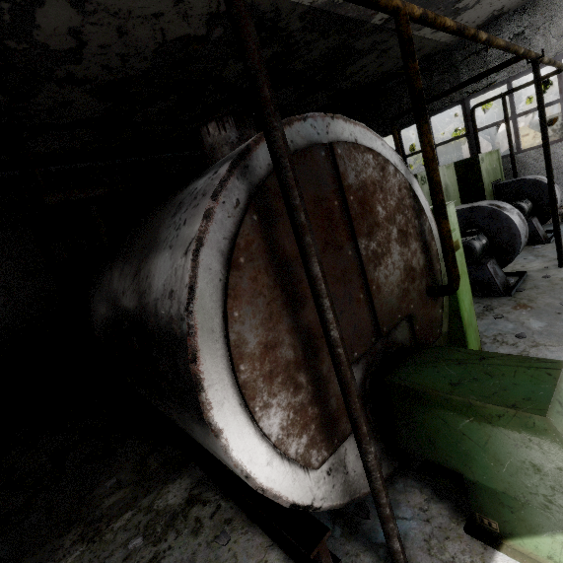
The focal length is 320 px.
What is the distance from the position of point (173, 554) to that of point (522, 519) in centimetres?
328

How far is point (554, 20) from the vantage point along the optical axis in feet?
29.8

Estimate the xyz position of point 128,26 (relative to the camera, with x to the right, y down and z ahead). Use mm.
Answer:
(-2697, -4516, 5624)

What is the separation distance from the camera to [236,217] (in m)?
2.21

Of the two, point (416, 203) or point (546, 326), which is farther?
point (546, 326)

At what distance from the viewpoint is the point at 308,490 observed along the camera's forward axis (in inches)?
99.6

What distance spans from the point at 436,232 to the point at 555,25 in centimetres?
1056

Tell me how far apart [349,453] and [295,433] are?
782 mm

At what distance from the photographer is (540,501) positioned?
6.99ft

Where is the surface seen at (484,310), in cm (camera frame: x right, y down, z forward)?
(411, 57, 629)

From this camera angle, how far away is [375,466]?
88.2 inches

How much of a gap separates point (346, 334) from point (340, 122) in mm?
1973

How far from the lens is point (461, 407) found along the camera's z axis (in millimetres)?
2325

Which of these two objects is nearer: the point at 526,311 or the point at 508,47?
the point at 508,47

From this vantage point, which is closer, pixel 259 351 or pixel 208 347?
pixel 208 347

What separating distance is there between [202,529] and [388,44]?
1230cm

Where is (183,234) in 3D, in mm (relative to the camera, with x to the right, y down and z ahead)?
(-692, -338, 2258)

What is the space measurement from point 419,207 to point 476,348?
2.58 m

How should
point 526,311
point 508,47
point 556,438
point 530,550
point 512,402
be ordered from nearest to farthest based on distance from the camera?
point 556,438, point 512,402, point 530,550, point 508,47, point 526,311

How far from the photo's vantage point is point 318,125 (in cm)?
276

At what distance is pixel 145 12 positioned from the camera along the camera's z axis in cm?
542

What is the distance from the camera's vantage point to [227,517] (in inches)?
140

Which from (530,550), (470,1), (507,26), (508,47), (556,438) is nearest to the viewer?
(556,438)
